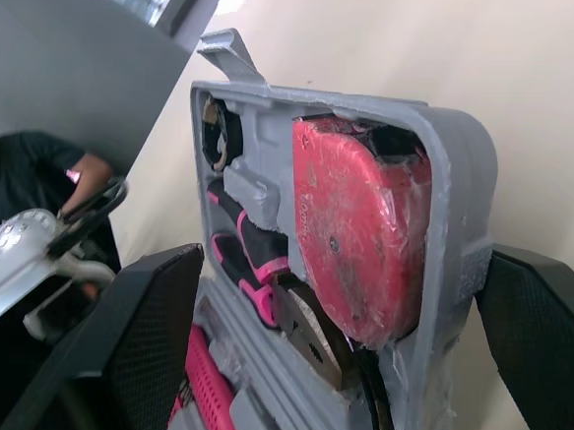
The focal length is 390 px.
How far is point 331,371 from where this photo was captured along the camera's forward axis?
0.430 ft

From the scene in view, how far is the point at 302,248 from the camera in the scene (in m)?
0.128

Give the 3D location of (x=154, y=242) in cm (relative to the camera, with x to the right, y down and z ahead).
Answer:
(-15.4, 3.2, 45.0)

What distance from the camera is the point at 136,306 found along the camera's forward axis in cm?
6.5

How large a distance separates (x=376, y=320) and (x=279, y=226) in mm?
81

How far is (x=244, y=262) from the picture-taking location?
0.204 m

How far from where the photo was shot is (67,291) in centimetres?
26.1

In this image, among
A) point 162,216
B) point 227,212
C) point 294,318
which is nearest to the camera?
point 294,318

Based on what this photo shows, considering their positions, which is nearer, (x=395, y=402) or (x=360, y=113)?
(x=360, y=113)

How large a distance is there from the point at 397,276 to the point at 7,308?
0.809 ft

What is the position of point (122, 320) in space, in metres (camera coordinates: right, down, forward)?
(-0.027, 0.017, 0.062)

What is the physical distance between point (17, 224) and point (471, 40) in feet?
0.923

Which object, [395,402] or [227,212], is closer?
[395,402]

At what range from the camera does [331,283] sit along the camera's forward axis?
0.111 meters

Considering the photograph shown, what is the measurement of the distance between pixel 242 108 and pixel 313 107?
0.067 m

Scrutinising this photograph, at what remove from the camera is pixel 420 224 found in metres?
0.082

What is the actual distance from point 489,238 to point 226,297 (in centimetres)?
17.3

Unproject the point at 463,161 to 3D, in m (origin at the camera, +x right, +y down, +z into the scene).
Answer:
(0.032, -0.010, 0.070)

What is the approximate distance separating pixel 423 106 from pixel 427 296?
3.9 centimetres

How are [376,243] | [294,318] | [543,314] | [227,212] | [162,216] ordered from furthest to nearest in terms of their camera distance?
[162,216] → [227,212] → [294,318] → [376,243] → [543,314]

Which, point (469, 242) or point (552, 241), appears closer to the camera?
point (469, 242)

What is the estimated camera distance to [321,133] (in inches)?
3.98

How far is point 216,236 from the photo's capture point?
0.226 meters
